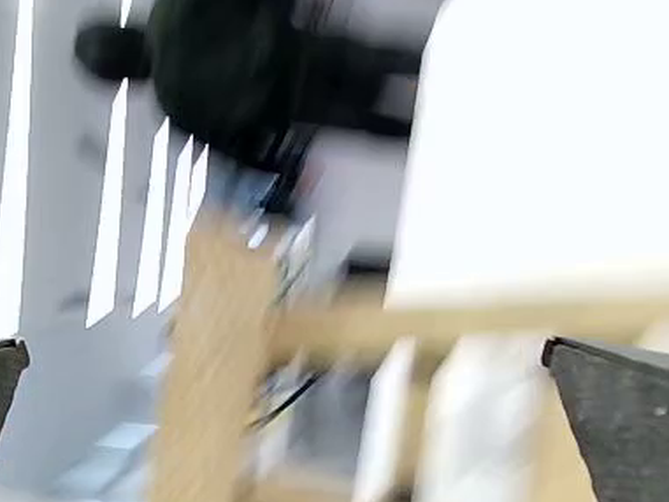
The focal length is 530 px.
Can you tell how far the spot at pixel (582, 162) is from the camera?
396 mm.
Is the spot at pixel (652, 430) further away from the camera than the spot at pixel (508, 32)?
No.
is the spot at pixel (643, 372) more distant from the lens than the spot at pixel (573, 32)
No.
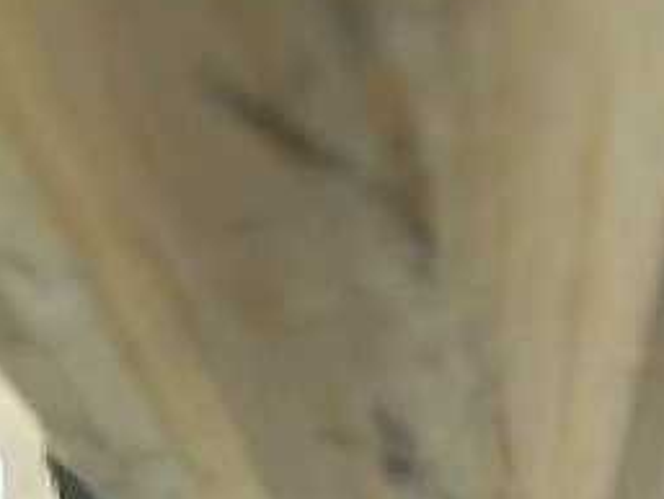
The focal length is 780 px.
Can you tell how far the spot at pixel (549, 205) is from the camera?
37 mm.
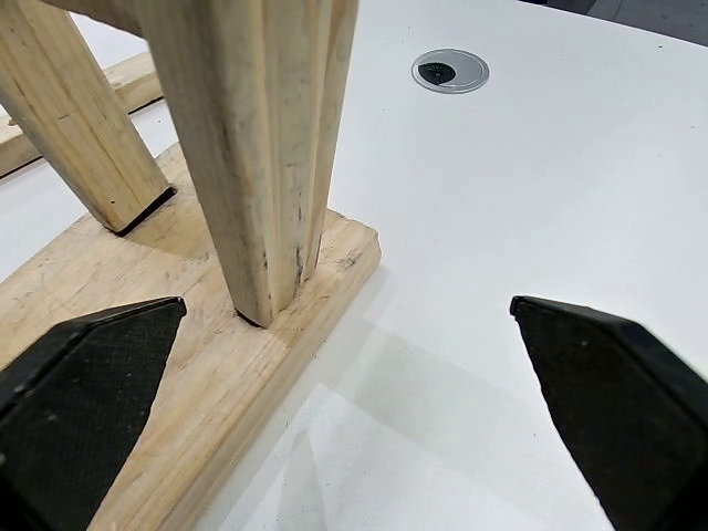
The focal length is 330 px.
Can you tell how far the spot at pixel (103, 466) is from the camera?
66 mm.
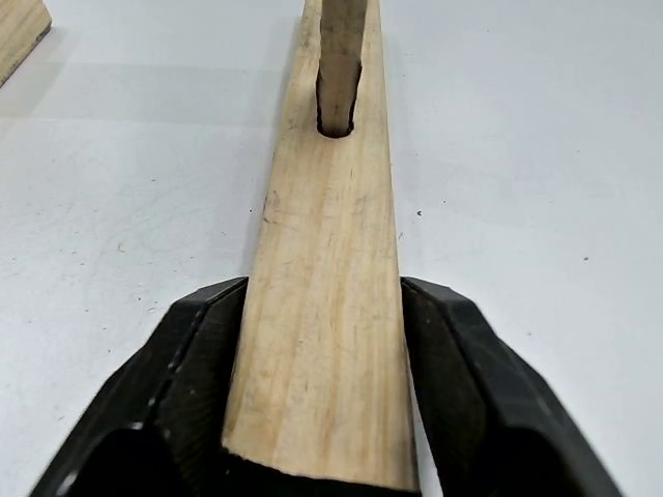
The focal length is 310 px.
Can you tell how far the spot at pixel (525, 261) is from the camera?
116 mm.
